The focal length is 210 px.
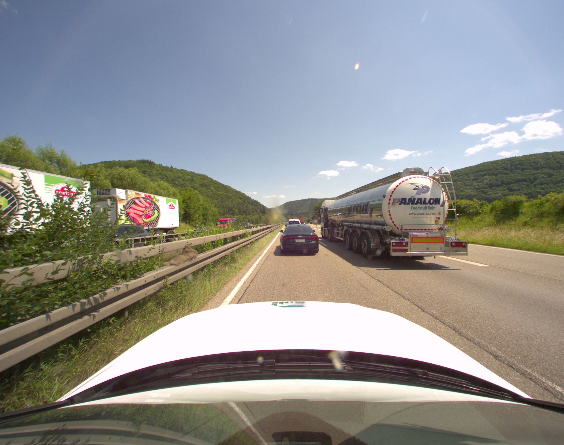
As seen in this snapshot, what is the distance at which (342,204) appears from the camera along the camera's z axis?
13.1 meters

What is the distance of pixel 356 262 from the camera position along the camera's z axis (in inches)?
309

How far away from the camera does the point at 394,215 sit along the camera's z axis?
22.8 feet

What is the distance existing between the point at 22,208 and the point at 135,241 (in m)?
10.2

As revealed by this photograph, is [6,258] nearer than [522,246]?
Yes

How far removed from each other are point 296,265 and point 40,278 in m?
6.16

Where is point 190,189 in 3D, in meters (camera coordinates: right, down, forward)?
(-26.29, -8.73, 58.23)

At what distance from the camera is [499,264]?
7.14 meters

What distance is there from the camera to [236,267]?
6836 millimetres

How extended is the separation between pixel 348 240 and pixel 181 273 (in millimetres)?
9081

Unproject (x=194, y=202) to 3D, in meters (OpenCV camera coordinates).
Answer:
(-24.64, -4.88, 56.84)

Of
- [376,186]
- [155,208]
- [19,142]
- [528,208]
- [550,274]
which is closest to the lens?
[19,142]

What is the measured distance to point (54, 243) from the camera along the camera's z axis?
2.28 metres

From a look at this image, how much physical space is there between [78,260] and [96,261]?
0.40 m

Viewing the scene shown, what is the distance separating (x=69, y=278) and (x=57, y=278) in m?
0.22

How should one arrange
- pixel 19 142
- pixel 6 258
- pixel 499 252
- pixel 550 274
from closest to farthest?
1. pixel 6 258
2. pixel 19 142
3. pixel 550 274
4. pixel 499 252

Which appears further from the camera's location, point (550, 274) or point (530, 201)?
point (530, 201)

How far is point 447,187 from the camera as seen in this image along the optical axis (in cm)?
706

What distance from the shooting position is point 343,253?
9846 mm

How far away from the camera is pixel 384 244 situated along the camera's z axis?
26.8 feet

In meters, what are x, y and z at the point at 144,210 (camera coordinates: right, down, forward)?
(-10.56, -0.77, 15.76)

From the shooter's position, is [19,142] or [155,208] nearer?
[19,142]

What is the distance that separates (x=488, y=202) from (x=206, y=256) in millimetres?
43094
